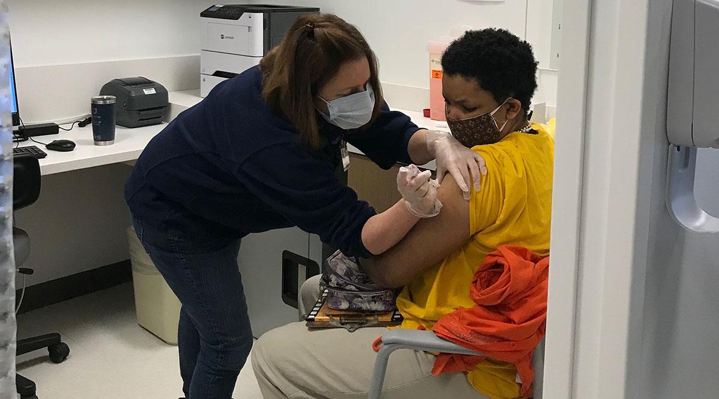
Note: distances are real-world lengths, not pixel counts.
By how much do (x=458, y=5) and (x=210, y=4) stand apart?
55.1 inches

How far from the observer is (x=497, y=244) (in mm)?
1440

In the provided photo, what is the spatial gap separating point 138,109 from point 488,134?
6.07 feet

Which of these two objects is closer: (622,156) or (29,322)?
(622,156)

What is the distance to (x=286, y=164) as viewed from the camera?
1.47m

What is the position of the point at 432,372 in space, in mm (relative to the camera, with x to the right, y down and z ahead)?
(150, 354, 1480)

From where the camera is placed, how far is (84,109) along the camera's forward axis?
123 inches

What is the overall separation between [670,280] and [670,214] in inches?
1.8

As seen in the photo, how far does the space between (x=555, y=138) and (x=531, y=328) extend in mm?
944

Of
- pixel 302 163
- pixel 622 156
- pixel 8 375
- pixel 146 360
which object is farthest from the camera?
pixel 146 360

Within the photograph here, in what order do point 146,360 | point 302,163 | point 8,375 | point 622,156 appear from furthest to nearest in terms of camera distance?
point 146,360, point 302,163, point 8,375, point 622,156

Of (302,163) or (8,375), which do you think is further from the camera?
(302,163)

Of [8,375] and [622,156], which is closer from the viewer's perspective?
[622,156]

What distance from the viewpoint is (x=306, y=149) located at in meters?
1.50

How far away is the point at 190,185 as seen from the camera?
1.66m

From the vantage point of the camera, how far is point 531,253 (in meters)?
1.40

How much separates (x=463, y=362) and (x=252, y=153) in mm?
601

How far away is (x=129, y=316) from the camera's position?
10.5 ft

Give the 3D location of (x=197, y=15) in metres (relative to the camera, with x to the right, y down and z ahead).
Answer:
(-0.79, -0.90, 3.54)

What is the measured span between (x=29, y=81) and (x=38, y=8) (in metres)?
0.30

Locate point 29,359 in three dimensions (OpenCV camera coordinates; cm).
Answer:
(-127, 62, 280)

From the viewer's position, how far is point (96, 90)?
316 cm

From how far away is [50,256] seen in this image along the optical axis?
10.7 feet
